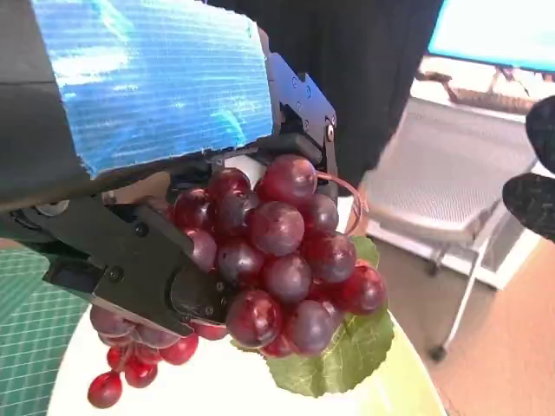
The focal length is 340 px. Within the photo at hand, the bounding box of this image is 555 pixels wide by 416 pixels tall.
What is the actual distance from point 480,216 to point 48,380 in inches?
42.49

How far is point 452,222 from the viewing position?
40.86 inches

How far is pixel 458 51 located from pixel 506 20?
145 mm

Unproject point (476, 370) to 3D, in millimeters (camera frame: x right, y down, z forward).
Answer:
(723, 580, 1216)

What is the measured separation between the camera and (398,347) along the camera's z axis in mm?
263

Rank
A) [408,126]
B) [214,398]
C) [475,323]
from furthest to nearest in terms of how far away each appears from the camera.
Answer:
[475,323] > [408,126] > [214,398]

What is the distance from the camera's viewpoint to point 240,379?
269 mm

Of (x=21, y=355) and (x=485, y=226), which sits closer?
(x=21, y=355)

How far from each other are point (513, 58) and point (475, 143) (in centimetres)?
40.0

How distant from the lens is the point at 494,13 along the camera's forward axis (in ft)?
3.400

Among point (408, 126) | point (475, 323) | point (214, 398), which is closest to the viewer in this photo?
point (214, 398)

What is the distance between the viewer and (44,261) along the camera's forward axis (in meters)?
0.348

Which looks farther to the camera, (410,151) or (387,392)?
(410,151)

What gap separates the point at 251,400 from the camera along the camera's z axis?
0.838 feet

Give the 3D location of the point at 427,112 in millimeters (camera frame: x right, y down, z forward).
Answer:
(422, -273, 942)

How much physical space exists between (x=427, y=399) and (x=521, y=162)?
0.866 meters

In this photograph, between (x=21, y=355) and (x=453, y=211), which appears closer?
(x=21, y=355)

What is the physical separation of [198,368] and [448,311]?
1457 mm

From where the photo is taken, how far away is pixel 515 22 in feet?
3.356

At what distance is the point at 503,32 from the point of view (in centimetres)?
104.7

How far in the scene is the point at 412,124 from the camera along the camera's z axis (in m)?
0.975

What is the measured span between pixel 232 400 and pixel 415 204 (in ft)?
3.110

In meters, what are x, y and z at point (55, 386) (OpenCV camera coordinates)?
(-0.127, 0.102, 0.194)
